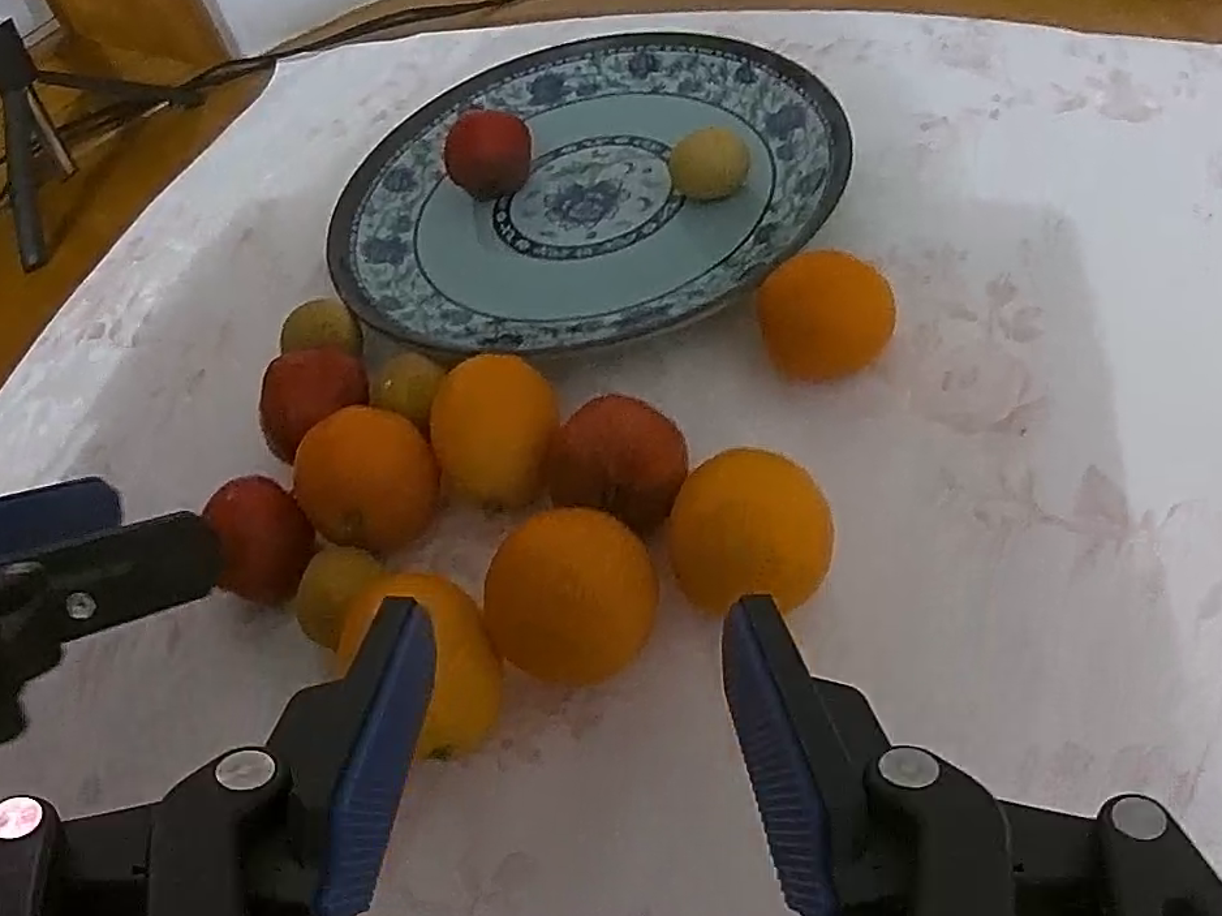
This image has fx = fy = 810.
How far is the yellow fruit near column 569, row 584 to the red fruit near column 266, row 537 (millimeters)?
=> 80 mm.
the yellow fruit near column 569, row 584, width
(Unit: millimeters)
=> 33 mm.
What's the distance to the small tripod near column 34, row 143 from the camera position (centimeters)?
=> 38.8 cm.
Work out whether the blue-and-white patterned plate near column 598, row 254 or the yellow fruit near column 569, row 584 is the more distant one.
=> The blue-and-white patterned plate.
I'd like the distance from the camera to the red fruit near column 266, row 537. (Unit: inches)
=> 7.1 in.
